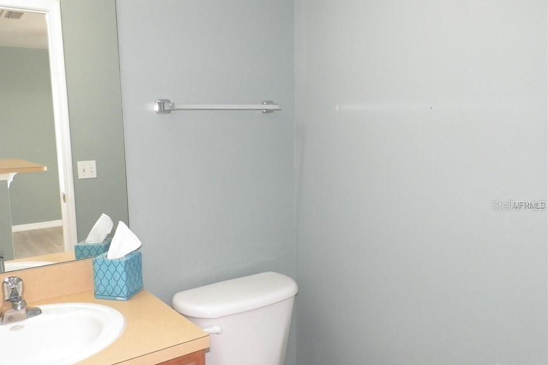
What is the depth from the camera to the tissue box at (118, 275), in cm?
139.9
